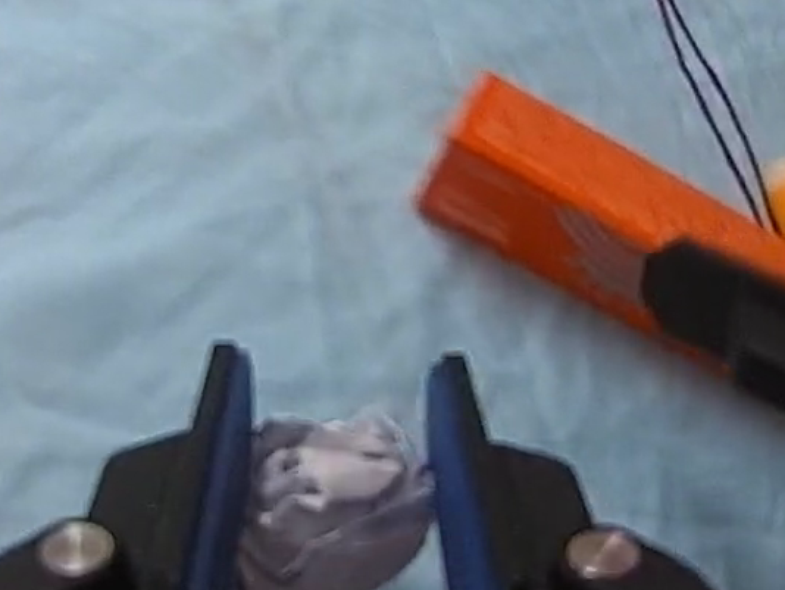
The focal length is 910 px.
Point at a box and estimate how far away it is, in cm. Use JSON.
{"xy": [522, 180], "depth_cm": 17.5}
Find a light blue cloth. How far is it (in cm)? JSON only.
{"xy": [228, 27], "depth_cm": 21.1}
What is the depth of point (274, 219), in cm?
18.2
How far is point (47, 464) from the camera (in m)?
0.141
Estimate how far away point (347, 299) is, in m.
0.175
